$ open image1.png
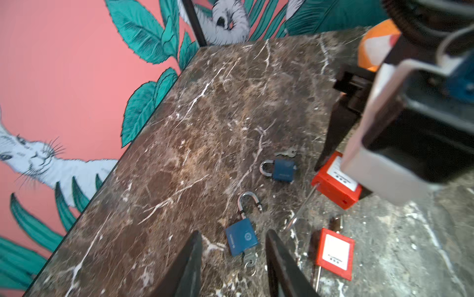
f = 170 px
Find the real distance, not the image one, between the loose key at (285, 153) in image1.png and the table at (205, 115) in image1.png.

approximately 24.6 cm

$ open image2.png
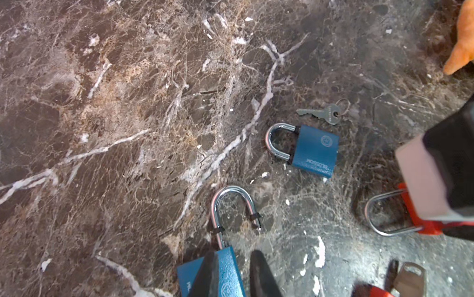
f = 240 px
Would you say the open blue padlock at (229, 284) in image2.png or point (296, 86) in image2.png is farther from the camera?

point (296, 86) in image2.png

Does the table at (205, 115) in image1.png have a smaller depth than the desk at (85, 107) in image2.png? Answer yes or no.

no

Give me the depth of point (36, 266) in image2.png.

approximately 19.4 cm

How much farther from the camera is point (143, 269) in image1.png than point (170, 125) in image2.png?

6.3 cm

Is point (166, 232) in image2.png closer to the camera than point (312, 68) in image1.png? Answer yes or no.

yes

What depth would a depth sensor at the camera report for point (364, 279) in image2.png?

approximately 19.4 cm

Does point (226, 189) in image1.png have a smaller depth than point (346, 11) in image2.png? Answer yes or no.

no

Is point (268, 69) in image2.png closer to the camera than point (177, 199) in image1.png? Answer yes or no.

yes

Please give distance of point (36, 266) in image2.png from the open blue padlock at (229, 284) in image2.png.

approximately 15.7 cm

